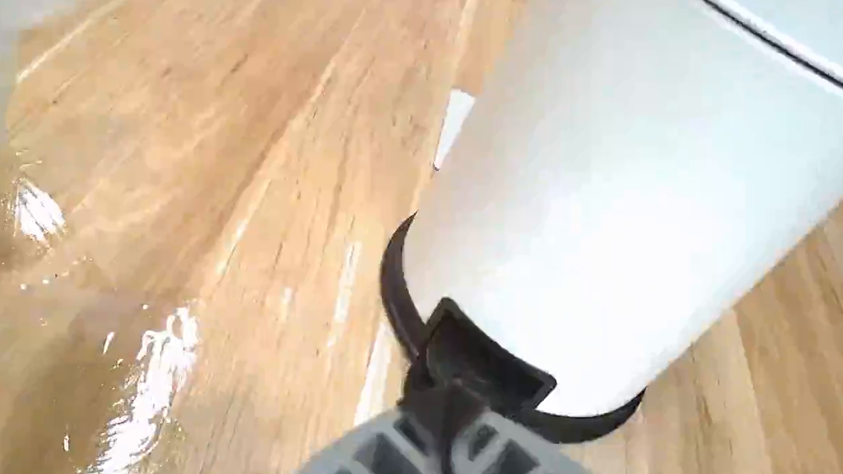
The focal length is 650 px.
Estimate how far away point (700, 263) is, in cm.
26.5
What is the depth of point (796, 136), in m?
0.220
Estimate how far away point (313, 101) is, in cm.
48.2
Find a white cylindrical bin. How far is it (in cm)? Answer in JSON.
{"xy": [717, 52], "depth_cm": 21.1}
